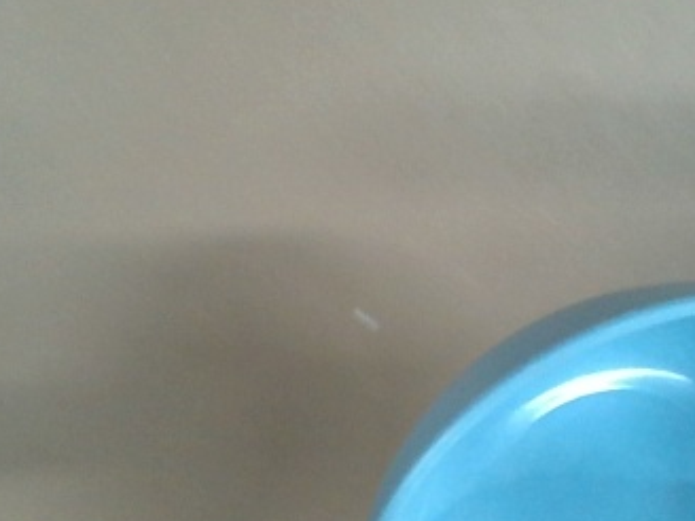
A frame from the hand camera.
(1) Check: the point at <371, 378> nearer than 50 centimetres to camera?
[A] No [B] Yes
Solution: B
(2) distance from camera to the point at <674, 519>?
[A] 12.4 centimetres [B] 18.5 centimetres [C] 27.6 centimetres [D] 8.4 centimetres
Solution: B
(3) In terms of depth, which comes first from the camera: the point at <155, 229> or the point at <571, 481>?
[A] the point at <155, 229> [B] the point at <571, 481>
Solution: B
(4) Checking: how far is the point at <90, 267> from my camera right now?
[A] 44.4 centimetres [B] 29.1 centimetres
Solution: B
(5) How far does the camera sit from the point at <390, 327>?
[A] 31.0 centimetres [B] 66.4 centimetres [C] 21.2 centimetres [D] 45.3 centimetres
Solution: A
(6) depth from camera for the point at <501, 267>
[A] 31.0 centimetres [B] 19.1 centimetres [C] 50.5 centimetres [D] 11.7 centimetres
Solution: A
